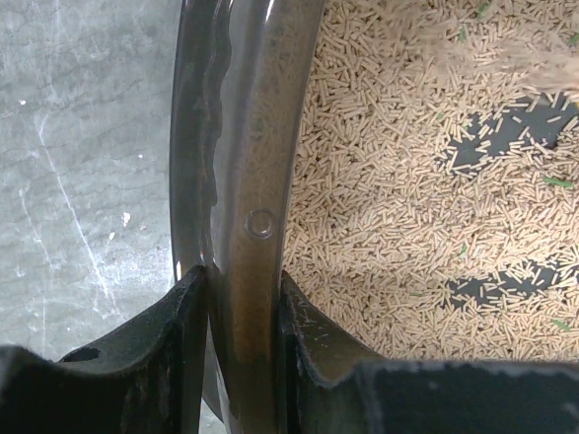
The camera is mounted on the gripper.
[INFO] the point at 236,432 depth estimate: 12 cm
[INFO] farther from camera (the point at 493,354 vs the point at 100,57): the point at 493,354
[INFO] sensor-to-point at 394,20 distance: 18 cm
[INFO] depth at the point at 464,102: 20 cm
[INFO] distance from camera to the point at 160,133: 20 cm
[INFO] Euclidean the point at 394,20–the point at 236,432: 17 cm
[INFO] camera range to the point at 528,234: 22 cm
